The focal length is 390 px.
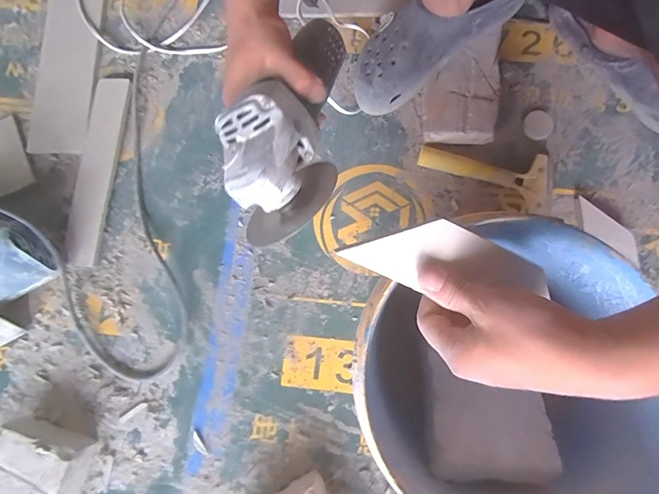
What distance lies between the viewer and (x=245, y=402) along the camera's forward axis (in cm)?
54.4

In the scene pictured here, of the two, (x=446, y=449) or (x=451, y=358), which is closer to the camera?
(x=451, y=358)

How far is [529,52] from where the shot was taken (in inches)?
21.34

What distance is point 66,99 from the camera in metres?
0.615

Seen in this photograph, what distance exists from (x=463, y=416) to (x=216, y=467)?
0.355 meters

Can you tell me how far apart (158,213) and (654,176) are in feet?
2.338

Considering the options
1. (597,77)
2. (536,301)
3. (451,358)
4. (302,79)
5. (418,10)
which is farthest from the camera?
(597,77)

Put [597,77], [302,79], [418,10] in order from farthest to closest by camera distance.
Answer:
1. [597,77]
2. [418,10]
3. [302,79]

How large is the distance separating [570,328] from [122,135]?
24.70 inches

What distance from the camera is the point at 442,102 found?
0.507 meters

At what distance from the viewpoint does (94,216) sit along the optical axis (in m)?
0.588

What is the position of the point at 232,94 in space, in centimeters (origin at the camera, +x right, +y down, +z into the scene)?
(-8.5, -13.6, 34.3)

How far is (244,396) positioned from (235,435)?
4.7cm

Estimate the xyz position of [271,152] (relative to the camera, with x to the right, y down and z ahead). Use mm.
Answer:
(-43, -73, 294)

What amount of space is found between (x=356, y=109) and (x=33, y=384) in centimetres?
58.6

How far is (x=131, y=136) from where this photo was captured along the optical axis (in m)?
0.604

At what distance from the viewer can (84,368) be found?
575mm

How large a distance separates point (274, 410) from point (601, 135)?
1.936ft

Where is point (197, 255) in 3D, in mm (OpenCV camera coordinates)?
(-183, 10, 569)

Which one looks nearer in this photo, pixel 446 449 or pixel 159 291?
pixel 446 449

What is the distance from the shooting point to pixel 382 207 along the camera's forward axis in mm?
548

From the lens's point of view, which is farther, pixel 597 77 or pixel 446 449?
pixel 597 77

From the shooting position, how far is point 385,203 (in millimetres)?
548
